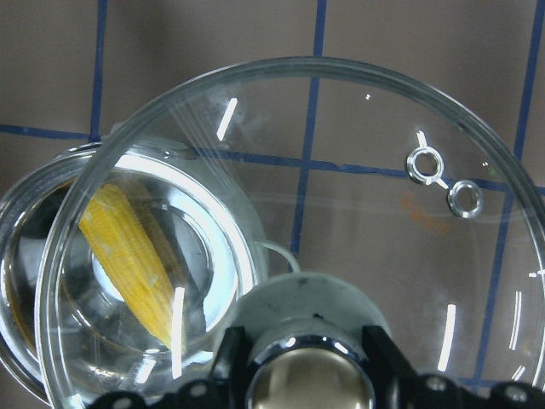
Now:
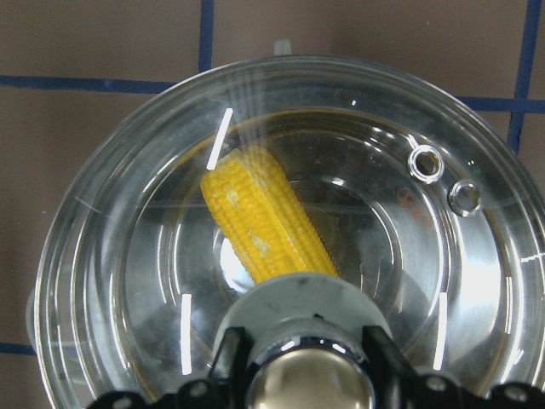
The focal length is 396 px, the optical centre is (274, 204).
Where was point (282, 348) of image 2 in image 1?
moved
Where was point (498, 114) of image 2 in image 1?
[291, 168]
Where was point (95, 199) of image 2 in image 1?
out of view
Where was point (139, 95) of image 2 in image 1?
[47, 139]
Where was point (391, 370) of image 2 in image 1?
on the gripper
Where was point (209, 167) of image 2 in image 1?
hidden
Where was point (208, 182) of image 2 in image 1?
hidden
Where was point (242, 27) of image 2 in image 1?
[121, 99]
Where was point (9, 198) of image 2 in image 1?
out of view
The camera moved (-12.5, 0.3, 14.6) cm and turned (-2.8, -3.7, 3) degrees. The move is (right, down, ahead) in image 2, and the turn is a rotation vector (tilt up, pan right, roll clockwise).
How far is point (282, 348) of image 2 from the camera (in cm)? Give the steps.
Match in image 1: it moved, so can't triangulate
Estimated depth ≈ 12.6 cm
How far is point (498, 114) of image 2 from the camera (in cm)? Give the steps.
Match in image 1: (291, 168)
Lens distortion: small
With the camera's turn undone = (291, 168) rotated by (2.8, 3.7, -3) degrees = (314, 147)
Disparity in x = 314 - 498 = -184 px
Pixels from centre = 314 - 274 = 40 px
Depth = (focal length * move right - pixels from centre * move ahead) / disparity = (396 * (-12.5) - 40 * 14.6) / (-184) = (-4950 - 584) / (-184) = -5534 / (-184) = 30.1 cm
